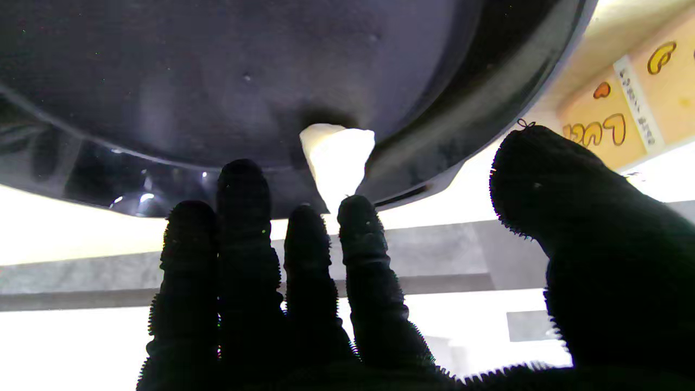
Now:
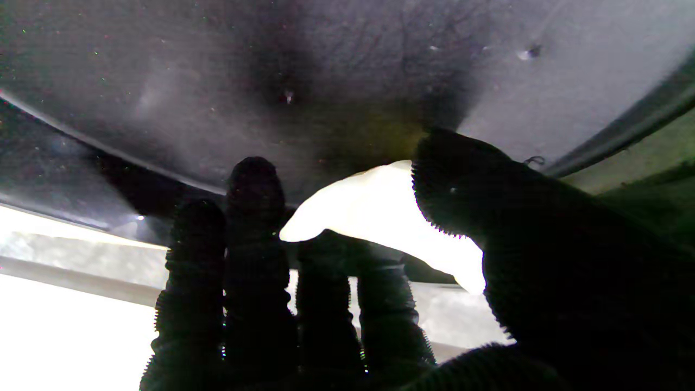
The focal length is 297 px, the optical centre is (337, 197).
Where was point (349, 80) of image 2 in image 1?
[281, 59]
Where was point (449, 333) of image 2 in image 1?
[405, 267]
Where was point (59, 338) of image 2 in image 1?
[48, 357]
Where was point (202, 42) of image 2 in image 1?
[188, 46]
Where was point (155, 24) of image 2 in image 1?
[158, 38]
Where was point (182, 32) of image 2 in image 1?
[175, 42]
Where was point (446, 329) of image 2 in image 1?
[402, 265]
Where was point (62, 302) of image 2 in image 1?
[42, 323]
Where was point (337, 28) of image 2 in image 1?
[269, 29]
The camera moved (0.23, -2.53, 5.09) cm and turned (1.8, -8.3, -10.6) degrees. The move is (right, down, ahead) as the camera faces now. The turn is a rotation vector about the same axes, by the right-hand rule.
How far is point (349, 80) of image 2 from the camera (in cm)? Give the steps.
In image 1: (281, 59)
Lens distortion: small
Corrected for the turn = (281, 59) rotated by (-1.8, 8.3, 10.6) degrees = (350, 68)
Disparity in y = 68 - 80 = -12 px
Pixels from centre = 68 - 197 = -129 px
Depth = (focal length * move down - pixels from centre * move ahead) / disparity = (297 * (-2.53) - (-129) * 5.09) / (-12) = (-751.41 - (-656.61)) / (-12) = -94.8 / (-12) = 7.9 cm
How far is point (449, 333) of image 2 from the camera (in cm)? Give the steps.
In image 1: (405, 267)
Lens distortion: small
Corrected for the turn = (405, 267) rotated by (-1.8, 8.3, 10.6) degrees = (437, 296)
Disparity in y = 296 - 333 = -37 px
Pixels from centre = 296 - 197 = 99 px
Depth = (focal length * move down - pixels from centre * move ahead) / disparity = (297 * (-2.53) - 99 * 5.09) / (-37) = (-751.41 - 503.91) / (-37) = -1255.32 / (-37) = 33.9 cm
